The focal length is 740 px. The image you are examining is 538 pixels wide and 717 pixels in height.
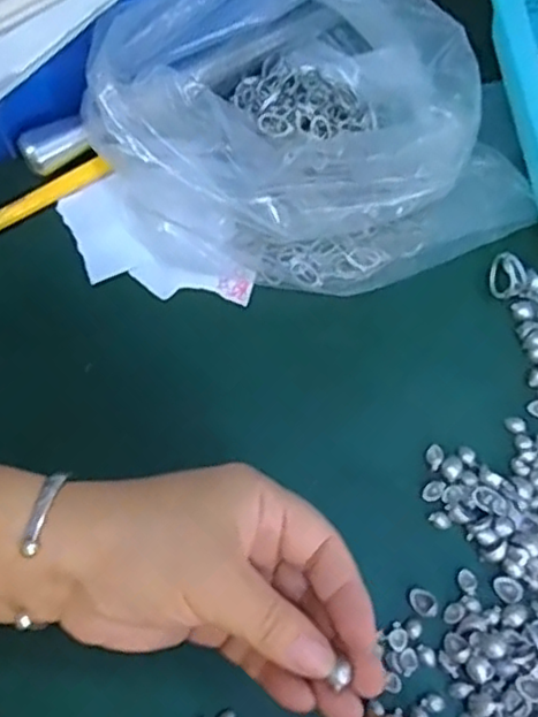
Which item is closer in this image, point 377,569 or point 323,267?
point 377,569

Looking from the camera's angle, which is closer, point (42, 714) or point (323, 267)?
point (42, 714)

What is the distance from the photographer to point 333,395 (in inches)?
13.67

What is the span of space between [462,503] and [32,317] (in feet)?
0.709

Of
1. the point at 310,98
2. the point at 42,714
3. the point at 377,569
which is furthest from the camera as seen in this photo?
the point at 310,98

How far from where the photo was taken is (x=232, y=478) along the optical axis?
267 mm

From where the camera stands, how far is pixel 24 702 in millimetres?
288

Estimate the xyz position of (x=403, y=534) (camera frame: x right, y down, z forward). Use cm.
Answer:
(6.0, 7.9, 32.5)

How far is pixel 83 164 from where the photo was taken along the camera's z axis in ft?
1.239

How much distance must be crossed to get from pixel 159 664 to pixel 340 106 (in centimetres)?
27.1

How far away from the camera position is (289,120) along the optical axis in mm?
362

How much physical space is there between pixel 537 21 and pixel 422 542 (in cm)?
28.0

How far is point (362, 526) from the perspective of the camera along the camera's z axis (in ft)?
1.073

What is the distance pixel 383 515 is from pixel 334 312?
0.330 ft

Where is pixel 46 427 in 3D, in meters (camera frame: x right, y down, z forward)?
(-0.102, 0.032, 0.333)

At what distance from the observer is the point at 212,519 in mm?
250

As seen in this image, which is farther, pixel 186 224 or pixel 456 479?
pixel 186 224

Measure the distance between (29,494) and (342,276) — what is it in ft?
0.609

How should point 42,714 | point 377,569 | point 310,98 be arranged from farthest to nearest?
point 310,98 → point 377,569 → point 42,714

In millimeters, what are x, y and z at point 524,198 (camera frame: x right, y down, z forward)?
(126, -78, 378)

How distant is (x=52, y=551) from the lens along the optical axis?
0.239 m

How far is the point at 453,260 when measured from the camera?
37.3 cm

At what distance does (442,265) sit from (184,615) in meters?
0.218
